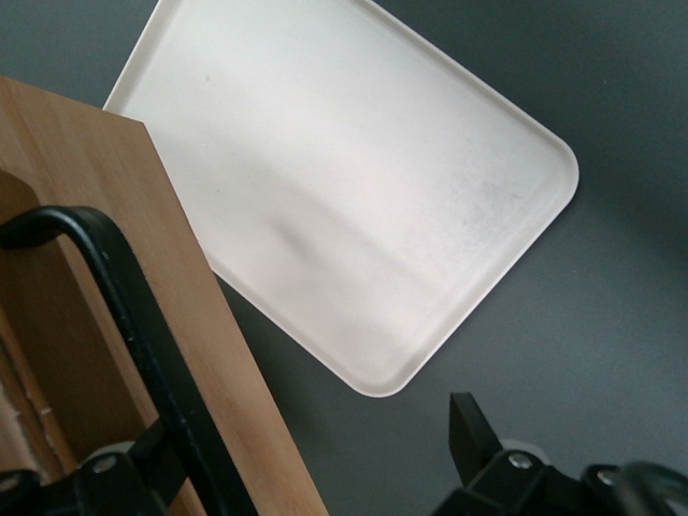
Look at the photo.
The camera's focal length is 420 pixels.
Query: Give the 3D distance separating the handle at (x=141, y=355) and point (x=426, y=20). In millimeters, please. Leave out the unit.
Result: 327
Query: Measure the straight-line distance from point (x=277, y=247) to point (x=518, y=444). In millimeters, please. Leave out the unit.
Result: 276
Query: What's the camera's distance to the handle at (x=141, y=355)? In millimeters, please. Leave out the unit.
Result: 109
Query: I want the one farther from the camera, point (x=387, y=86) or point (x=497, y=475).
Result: point (x=387, y=86)
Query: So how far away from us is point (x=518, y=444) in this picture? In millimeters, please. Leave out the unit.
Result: 360
